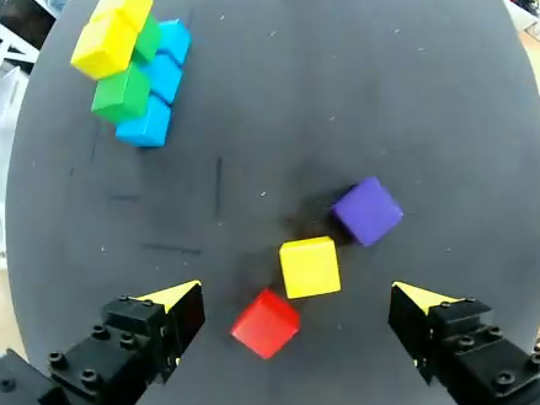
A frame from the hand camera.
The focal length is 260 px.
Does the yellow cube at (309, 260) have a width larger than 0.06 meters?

No

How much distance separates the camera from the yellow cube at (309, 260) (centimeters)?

About 14.2 centimeters

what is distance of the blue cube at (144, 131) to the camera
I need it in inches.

About 6.0 inches

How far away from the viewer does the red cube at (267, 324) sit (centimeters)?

About 13.9 centimeters

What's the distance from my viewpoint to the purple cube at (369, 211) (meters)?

About 0.143 meters

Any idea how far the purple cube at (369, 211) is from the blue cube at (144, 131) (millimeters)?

About 155 millimeters

